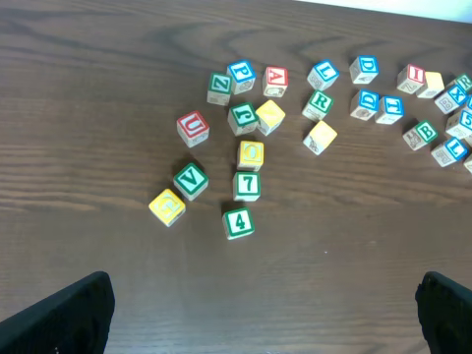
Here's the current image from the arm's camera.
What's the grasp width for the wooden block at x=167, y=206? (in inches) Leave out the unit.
1.2
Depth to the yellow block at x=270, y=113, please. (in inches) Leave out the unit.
16.8
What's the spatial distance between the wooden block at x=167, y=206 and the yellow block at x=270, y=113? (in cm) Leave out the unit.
17.9
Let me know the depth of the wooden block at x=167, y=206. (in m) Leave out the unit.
0.363
